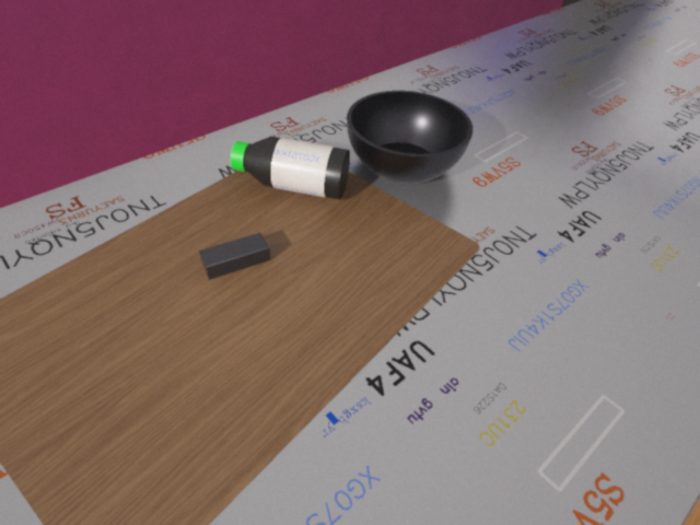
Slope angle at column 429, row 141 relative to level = 47°
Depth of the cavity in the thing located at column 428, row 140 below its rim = 51 mm
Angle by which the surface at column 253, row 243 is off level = 0°
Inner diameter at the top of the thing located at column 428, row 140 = 126 mm
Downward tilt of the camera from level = 46°
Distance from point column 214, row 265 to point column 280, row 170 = 123 mm
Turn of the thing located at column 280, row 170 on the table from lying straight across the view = 13°
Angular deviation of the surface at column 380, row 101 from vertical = 6°
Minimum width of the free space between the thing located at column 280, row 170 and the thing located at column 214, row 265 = 70 mm
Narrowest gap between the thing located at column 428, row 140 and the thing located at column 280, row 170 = 9 mm
